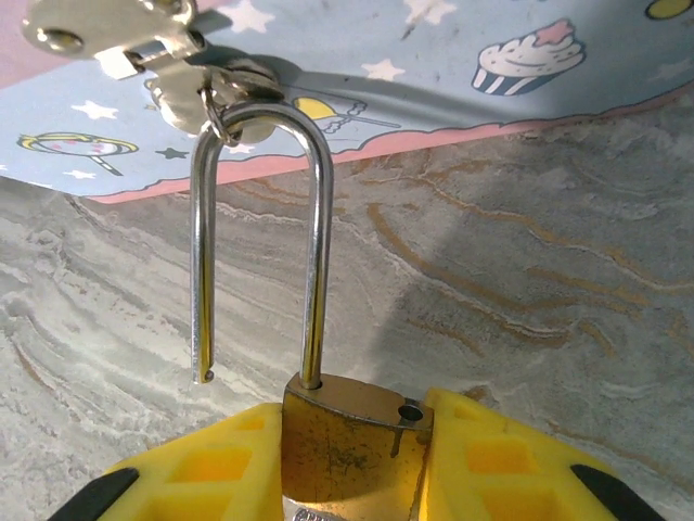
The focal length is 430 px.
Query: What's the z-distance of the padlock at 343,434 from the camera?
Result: 3.0 inches.
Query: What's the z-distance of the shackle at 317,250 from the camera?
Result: 3.1 inches.
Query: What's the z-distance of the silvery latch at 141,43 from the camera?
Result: 2.4 inches.
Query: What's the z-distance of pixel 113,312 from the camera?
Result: 5.2 inches.
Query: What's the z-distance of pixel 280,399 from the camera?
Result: 4.3 inches.
